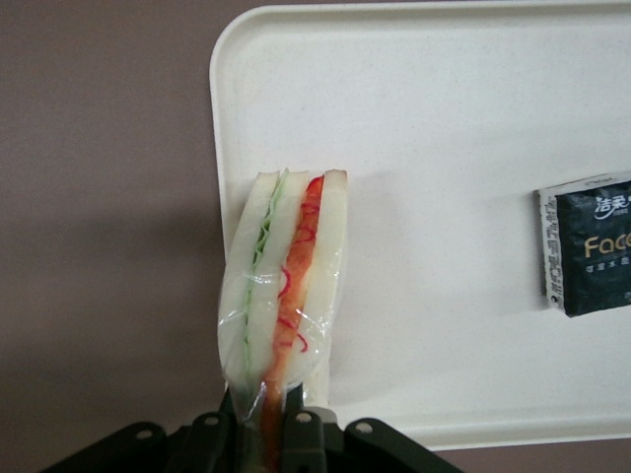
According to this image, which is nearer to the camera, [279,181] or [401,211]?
[279,181]

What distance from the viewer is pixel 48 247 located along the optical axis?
0.227m

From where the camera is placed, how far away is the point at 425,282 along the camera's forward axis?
236mm

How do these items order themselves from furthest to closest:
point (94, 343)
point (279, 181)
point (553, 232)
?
point (94, 343) > point (553, 232) > point (279, 181)

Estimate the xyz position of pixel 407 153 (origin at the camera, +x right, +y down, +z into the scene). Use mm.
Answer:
(52, -51, 221)

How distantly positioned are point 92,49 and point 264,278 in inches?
6.68

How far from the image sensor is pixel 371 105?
8.46 inches

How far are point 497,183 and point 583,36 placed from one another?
0.091 m

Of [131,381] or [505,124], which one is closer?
[505,124]

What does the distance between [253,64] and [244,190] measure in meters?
0.069

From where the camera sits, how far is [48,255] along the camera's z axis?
227mm

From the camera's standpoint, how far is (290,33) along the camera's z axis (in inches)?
8.11

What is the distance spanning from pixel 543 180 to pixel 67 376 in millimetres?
320

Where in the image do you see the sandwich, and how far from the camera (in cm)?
(283,271), 14.2 cm

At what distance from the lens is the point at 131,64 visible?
0.209m

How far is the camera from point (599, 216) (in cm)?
19.6

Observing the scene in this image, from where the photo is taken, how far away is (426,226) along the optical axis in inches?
9.02

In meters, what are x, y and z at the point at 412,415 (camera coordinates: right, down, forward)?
(0.063, 0.116, 0.253)
